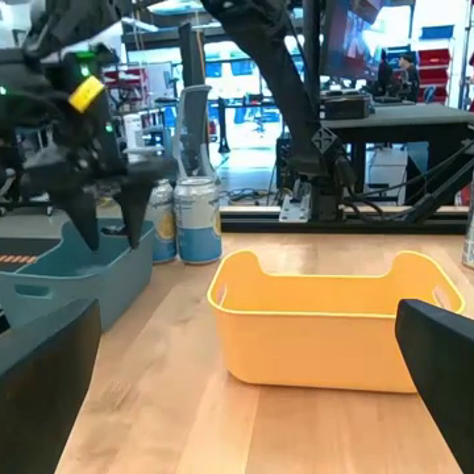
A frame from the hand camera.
Would the blue tray near (x=45, y=278) be in the half of this photo touching the neighbouring image if the neighbour went on the left? yes
To push the blue tray near (x=45, y=278) off the farther of the photo's left and right edges, which side of it do I poke, right or left? left
